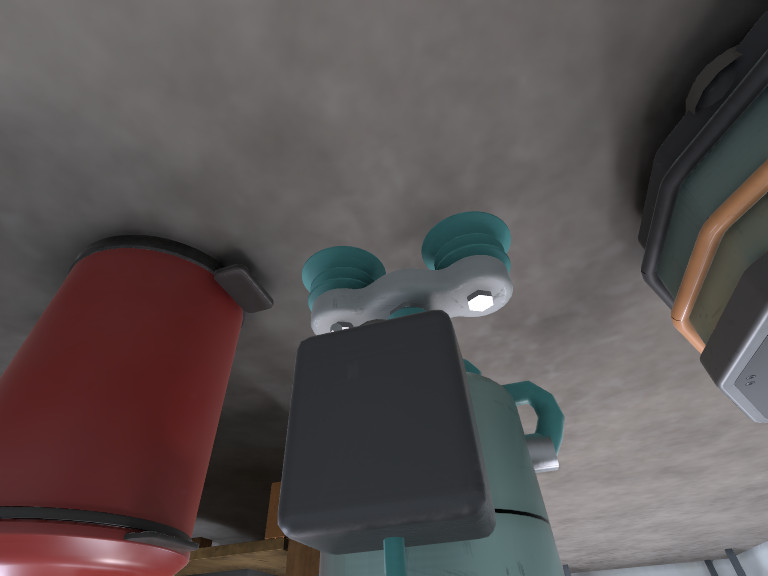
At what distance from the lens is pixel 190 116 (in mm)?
437

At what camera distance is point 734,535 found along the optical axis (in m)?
2.532

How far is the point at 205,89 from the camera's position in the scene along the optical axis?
41.7 centimetres

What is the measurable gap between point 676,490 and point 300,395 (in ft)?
7.135

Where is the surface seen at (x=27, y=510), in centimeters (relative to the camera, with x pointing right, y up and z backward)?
(-29.1, -18.2, -33.0)

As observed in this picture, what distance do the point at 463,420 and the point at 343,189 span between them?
480 millimetres

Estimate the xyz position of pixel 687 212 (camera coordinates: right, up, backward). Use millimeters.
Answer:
(312, 78, -415)

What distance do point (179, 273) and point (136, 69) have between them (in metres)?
0.242

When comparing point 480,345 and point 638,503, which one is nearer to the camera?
point 480,345

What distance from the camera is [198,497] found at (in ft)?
1.525

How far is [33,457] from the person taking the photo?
356mm

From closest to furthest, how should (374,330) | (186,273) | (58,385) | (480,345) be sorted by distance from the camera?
(374,330)
(58,385)
(186,273)
(480,345)

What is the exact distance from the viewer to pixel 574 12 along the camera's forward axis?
0.382 meters

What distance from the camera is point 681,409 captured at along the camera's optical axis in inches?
42.10

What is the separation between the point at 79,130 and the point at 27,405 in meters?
0.291

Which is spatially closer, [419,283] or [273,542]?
[419,283]

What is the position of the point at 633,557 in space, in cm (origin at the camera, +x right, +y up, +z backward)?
(187.5, -202.5, -303.5)

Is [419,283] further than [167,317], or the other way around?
[167,317]

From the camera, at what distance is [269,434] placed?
106.6cm

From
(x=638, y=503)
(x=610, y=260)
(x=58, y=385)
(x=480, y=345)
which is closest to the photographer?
(x=58, y=385)

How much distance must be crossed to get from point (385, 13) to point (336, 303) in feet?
1.162

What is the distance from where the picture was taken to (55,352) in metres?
0.427

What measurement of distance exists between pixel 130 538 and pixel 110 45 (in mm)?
453
